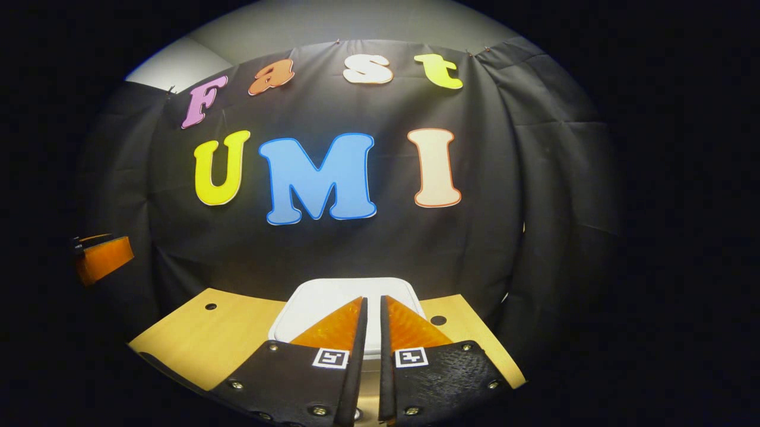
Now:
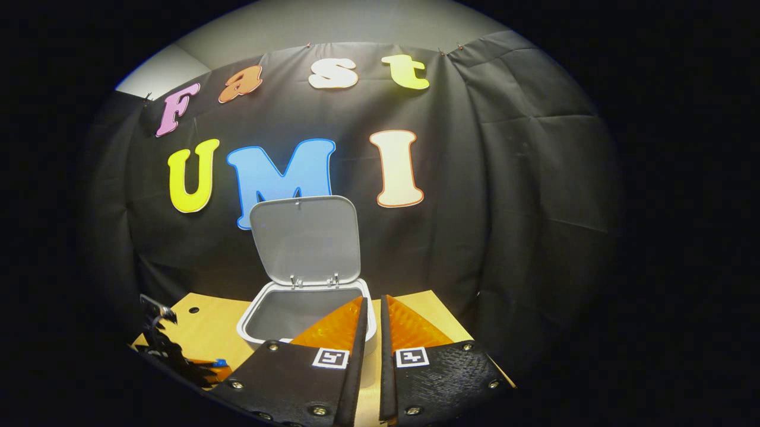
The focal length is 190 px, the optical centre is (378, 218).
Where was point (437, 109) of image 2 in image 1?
[471, 109]
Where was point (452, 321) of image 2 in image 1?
[480, 325]
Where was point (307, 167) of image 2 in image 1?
[344, 162]
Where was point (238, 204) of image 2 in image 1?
[269, 198]
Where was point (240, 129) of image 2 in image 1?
[272, 121]
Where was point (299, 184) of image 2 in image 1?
[335, 180]
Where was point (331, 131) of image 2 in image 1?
[368, 127]
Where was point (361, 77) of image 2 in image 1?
[395, 74]
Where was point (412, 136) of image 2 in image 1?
[450, 135]
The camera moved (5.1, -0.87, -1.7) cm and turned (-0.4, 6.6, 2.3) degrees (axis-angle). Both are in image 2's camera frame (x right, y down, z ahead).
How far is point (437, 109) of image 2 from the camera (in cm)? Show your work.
Match in image 1: (471, 109)
Lens distortion: too large to triangulate
Depth by eye ≈ 67.0 cm
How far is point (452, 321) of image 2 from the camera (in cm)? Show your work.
Match in image 1: (480, 325)
Lens distortion: too large to triangulate
Depth by eye ≈ 53.3 cm
